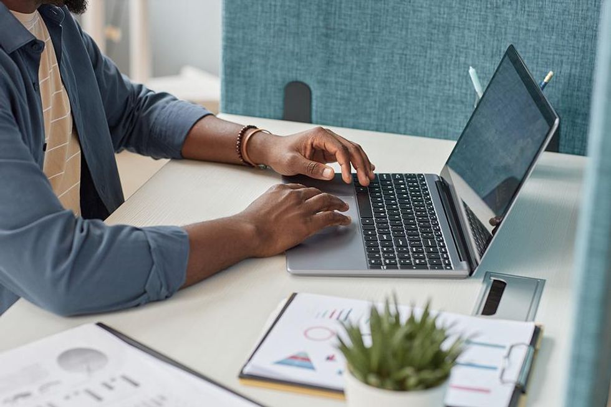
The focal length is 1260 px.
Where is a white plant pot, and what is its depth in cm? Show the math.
Position in the image: (389, 396)
Edges: (345, 391), (442, 399)
Size in pixels = √((442 - 345)² + (399 - 391)²) = 97 px
Actual size ≈ 9.6 cm
Depth = focal length · actual size / size in pixels = 1260 · 9.6 / 97 = 124.7 cm
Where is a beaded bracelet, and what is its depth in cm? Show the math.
Position in the image: (240, 143)
Edges: (240, 162), (244, 126)
Size in pixels = √((244 - 240)² + (162 - 126)²) = 36 px
Actual size ≈ 5.6 cm
Depth = focal length · actual size / size in pixels = 1260 · 5.6 / 36 = 196.0 cm
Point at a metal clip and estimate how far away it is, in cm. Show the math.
Position in the image: (523, 368)
Edges: (511, 383), (525, 343)
Size in pixels = √((525 - 511)² + (383 - 343)²) = 42 px
Actual size ≈ 4.7 cm
Depth = focal length · actual size / size in pixels = 1260 · 4.7 / 42 = 141.0 cm
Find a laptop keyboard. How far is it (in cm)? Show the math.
Position in the image: (400, 224)
Edges: (376, 175), (425, 268)
Size in pixels = √((425 - 376)² + (268 - 175)²) = 105 px
Actual size ≈ 14.4 cm
Depth = focal length · actual size / size in pixels = 1260 · 14.4 / 105 = 172.8 cm
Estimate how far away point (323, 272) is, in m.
1.610
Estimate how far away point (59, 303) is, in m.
1.488
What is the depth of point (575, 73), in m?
2.068
